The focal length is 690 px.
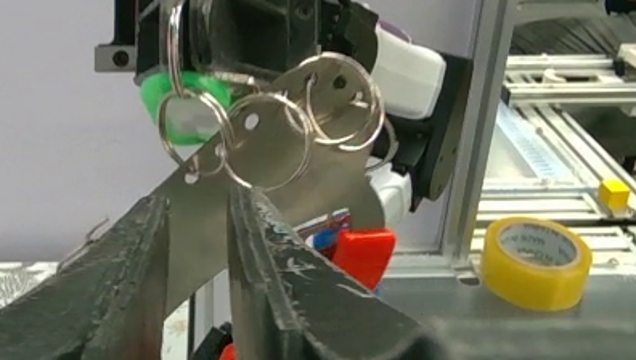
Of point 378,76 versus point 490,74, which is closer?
point 378,76

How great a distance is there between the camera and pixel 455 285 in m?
0.798

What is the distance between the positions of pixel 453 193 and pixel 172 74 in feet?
2.200

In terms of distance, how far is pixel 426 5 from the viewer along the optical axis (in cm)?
69.3

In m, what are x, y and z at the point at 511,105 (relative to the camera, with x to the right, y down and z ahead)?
(0.313, -0.127, 1.202)

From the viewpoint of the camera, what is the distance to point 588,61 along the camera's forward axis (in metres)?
1.361

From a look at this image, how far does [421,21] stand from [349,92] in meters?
0.559

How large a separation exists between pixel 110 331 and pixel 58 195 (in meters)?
0.727

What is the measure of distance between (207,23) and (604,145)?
1.283 m

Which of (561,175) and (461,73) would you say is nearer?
(461,73)

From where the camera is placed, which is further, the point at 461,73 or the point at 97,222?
the point at 97,222

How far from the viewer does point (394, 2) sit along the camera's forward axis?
68.7cm

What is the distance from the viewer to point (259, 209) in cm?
12.7

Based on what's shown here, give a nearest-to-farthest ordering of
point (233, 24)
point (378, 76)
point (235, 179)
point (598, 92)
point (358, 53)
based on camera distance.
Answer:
1. point (235, 179)
2. point (233, 24)
3. point (358, 53)
4. point (378, 76)
5. point (598, 92)

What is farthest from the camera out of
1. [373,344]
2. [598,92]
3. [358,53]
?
[598,92]

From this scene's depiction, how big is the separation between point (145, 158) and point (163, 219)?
643 millimetres

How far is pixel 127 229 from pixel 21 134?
662mm

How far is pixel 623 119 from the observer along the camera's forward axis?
1305 mm

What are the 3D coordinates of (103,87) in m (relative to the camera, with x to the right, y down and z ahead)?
(-0.224, -0.096, 0.693)

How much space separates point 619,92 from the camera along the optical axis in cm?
125.3

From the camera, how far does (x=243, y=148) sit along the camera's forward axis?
0.524 ft

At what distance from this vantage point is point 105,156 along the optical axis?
2.413ft

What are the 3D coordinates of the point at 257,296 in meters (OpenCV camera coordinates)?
(-0.008, 0.015, 0.092)
